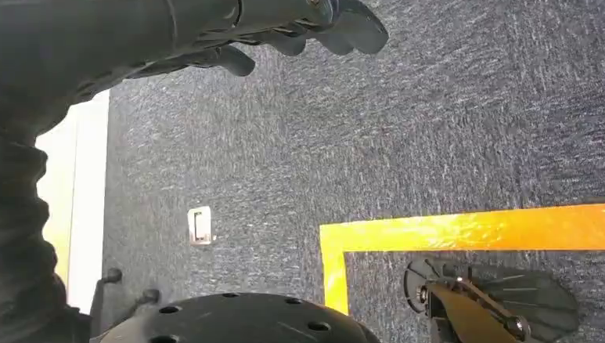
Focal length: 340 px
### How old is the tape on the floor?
Can't tell from the photo.

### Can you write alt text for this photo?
A black robotic hand reaches over a grey carpet marked with a corner of yellow-orange tape.

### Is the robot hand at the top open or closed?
The hand looks open, with its fingers extended.

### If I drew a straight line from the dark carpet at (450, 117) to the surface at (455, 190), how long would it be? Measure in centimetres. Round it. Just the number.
5

